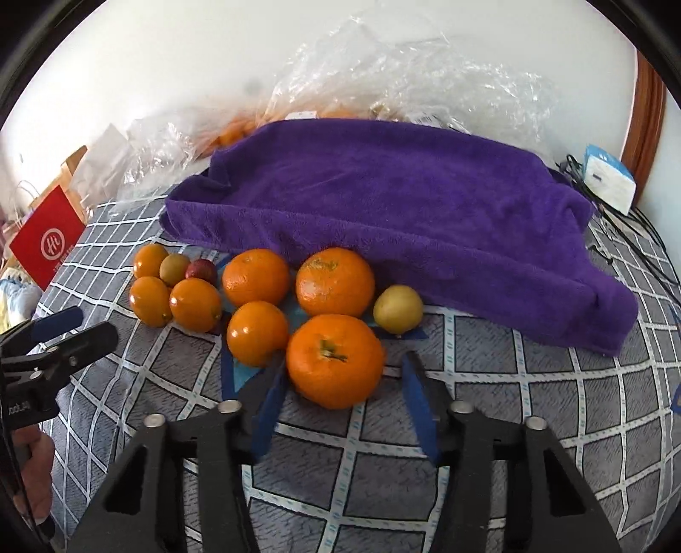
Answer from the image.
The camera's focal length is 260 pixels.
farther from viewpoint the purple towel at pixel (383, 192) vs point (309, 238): the purple towel at pixel (383, 192)
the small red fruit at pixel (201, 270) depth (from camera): 0.151 meters
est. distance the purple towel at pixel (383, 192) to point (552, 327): 0.165 meters
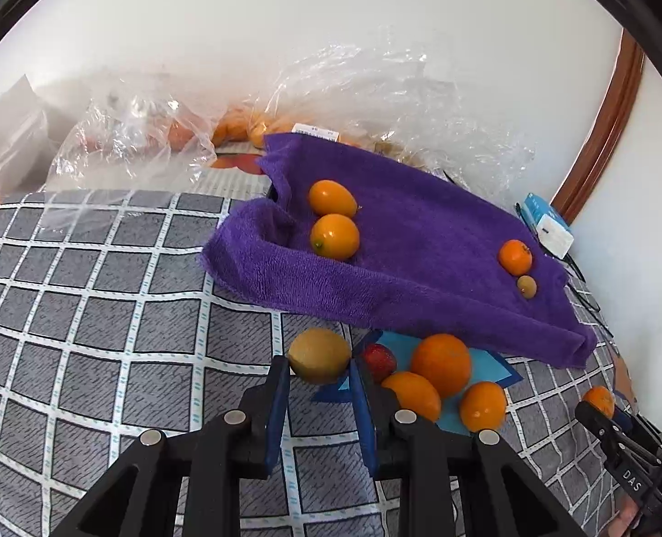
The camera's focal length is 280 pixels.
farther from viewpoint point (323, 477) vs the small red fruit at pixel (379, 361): the small red fruit at pixel (379, 361)
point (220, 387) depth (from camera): 0.118 meters
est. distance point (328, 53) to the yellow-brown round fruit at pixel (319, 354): 0.358 meters
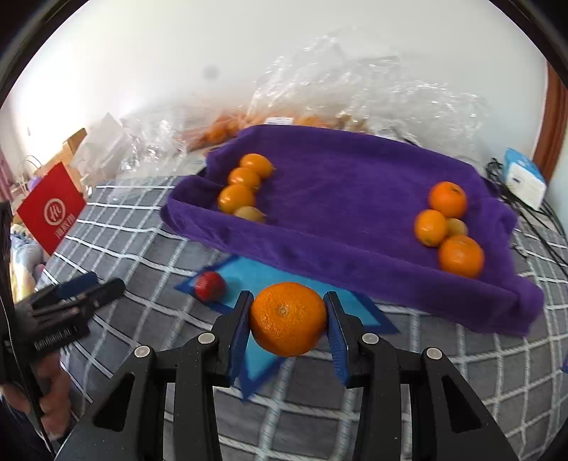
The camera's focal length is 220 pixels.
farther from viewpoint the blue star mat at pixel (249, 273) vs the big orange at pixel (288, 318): the blue star mat
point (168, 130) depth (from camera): 0.308 meters
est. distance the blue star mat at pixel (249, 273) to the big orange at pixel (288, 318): 0.086 meters
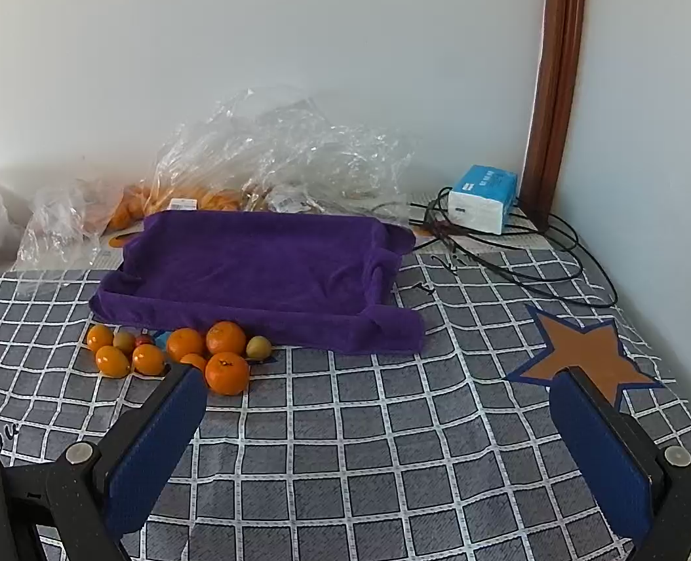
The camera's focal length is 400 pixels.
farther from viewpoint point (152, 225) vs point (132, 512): point (152, 225)
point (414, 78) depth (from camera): 0.610 meters
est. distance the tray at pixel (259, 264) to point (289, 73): 0.321 meters
